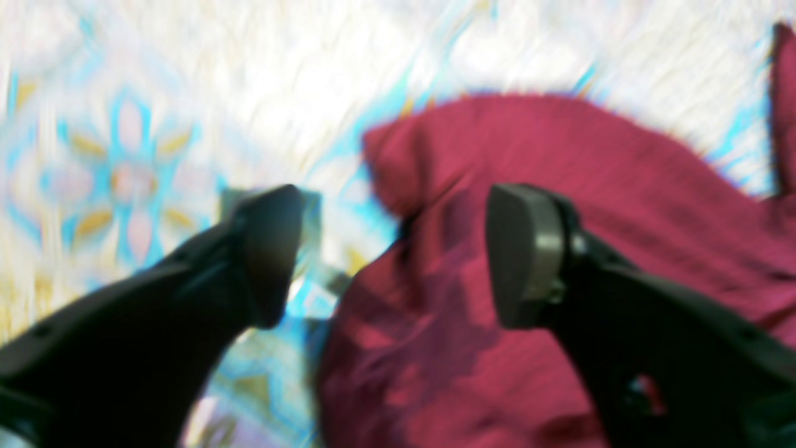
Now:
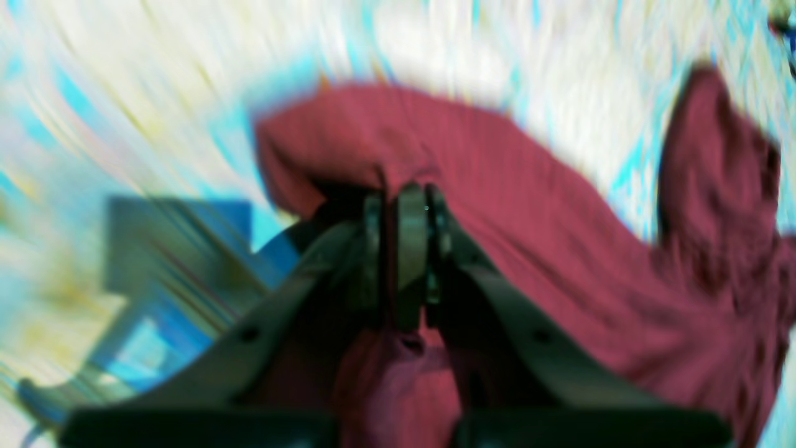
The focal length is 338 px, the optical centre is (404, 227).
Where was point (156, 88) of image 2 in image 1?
[289, 120]
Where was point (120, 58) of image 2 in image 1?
[262, 100]
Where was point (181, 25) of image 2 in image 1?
[301, 63]
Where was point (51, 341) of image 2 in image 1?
hidden
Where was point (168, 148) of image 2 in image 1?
[302, 167]
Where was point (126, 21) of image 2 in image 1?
[263, 68]
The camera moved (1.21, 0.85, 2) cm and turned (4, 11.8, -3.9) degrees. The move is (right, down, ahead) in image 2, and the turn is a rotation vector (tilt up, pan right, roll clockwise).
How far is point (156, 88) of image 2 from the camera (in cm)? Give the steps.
Same point in image 1: (289, 120)
Lens distortion: small
Corrected for the turn = (289, 120) rotated by (-4, -11.8, 3.9) degrees = (216, 126)
Shift in x = 216 - 156 = 60 px
Pixels from centre = 216 - 404 = -188 px
Depth = (focal length × move right - pixels from centre × move ahead) / shift = (338 × 1.21 - (-188) × 2) / 60 = (408.98 - (-376)) / 60 = 784.98 / 60 = 13.1 cm
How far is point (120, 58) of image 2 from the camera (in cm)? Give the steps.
Same point in image 1: (262, 100)
Lens distortion: small
Corrected for the turn = (262, 100) rotated by (-4, -11.8, 3.9) degrees = (186, 101)
Shift in x = 186 - 120 = 66 px
Pixels from centre = 186 - 404 = -218 px
Depth = (focal length × move right - pixels from centre × move ahead) / shift = (338 × 1.21 - (-218) × 2) / 66 = (408.98 - (-436)) / 66 = 844.98 / 66 = 12.8 cm
